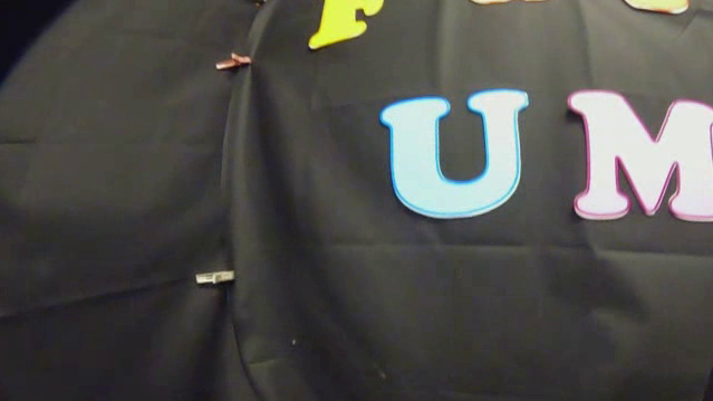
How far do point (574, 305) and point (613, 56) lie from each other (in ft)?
2.212

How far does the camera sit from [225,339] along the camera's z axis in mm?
937

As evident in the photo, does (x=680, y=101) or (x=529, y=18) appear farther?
(x=529, y=18)

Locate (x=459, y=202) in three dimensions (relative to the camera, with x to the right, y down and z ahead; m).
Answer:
(0.216, 0.003, 0.759)

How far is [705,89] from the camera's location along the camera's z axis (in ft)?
1.712

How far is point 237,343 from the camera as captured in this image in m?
0.957

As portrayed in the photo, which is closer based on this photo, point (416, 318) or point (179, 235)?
point (416, 318)

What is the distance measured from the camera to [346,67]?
3.148 feet

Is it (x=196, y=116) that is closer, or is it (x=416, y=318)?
(x=416, y=318)

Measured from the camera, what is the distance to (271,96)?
1057mm

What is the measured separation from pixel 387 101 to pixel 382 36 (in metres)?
0.250

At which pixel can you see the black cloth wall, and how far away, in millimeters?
(539, 314), 642 millimeters

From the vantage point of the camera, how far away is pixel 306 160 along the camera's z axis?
0.966 meters

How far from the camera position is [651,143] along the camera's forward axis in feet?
1.907

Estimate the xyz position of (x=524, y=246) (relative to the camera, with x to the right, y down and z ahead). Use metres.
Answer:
(0.340, 0.100, 0.680)

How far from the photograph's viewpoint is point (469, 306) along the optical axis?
71.7cm

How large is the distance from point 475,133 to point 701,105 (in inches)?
21.07

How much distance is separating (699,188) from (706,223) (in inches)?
3.59
